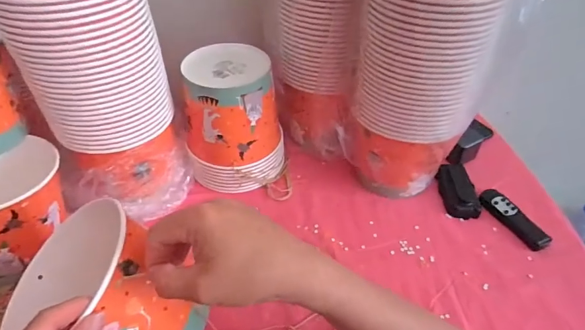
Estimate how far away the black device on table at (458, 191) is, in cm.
62.1
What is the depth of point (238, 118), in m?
0.534
